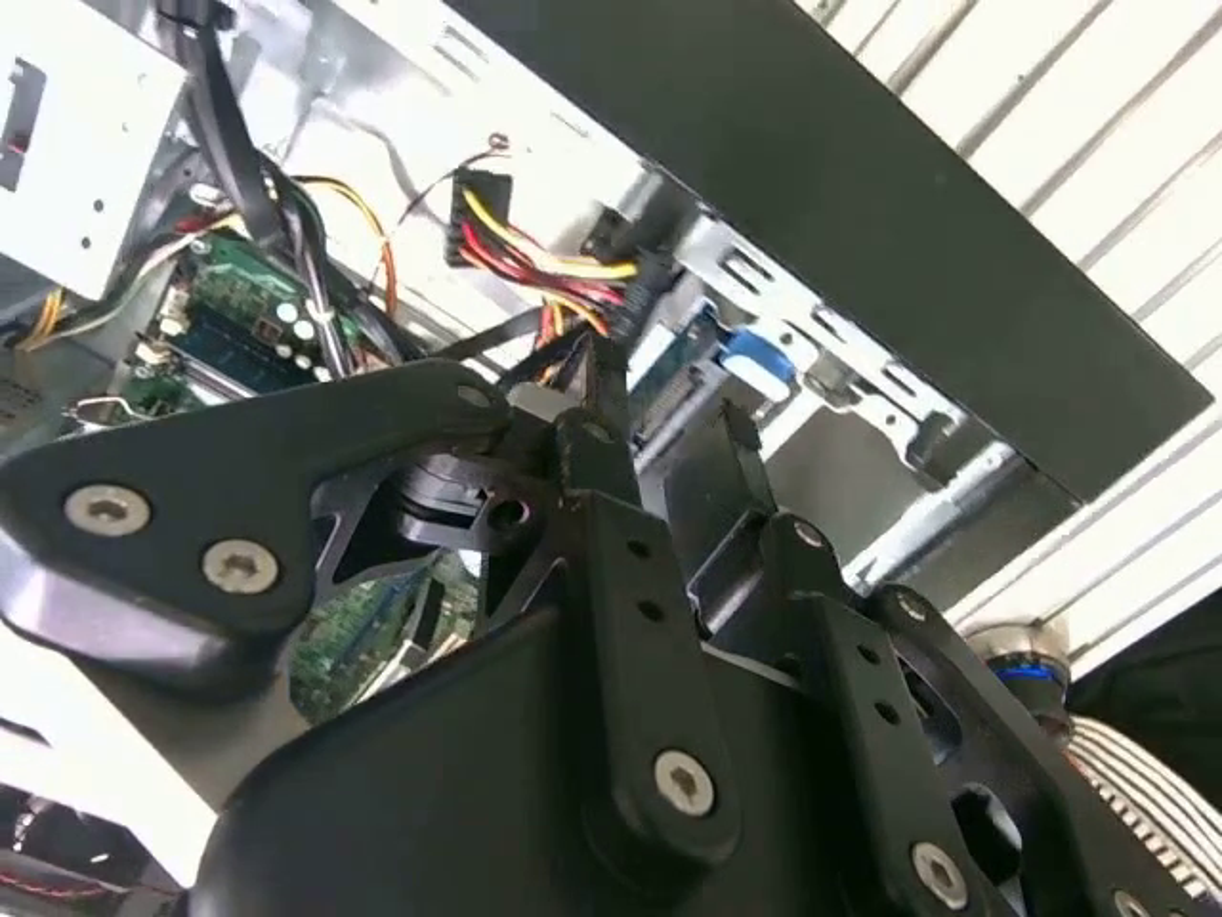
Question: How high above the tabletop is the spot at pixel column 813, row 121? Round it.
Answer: The spot at pixel column 813, row 121 is 18 cm above the tabletop.

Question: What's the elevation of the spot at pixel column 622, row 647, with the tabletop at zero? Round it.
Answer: Relative to the tabletop, the height of the spot at pixel column 622, row 647 is 27 cm.

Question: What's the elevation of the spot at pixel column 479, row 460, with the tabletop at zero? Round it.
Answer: The spot at pixel column 479, row 460 is 24 cm above the tabletop.

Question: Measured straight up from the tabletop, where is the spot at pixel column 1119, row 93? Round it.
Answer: Measured up from the tabletop, the spot at pixel column 1119, row 93 is at 0 cm.

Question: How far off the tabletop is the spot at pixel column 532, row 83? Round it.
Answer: Measured up from the tabletop, the spot at pixel column 532, row 83 is at 17 cm.

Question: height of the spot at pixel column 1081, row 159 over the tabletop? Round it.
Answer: Relative to the tabletop, the height of the spot at pixel column 1081, row 159 is 0 cm.

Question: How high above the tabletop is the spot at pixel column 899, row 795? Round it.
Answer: The spot at pixel column 899, row 795 is 28 cm above the tabletop.

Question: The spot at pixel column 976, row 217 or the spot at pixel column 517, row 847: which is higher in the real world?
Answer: The one that's higher is the spot at pixel column 517, row 847.

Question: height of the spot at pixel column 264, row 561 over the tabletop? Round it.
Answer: The spot at pixel column 264, row 561 is 28 cm above the tabletop.

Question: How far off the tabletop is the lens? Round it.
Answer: The camera is 33 cm above the tabletop.

